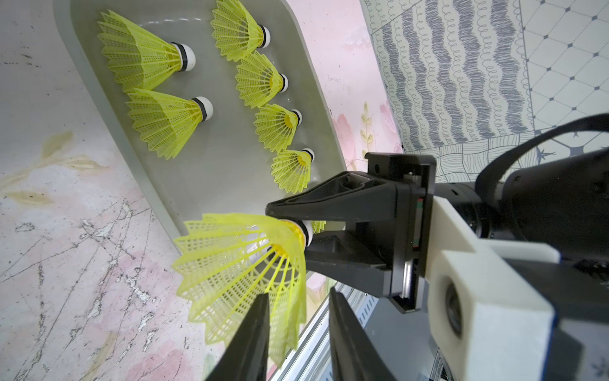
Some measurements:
How far away does the neon-yellow shuttlecock at pixel (144, 60) sit from the point where this was shot?
Answer:
~190 mm
Where's the neon-yellow shuttlecock at pixel (144, 60) relative to the claw, left or right?
Answer:
left
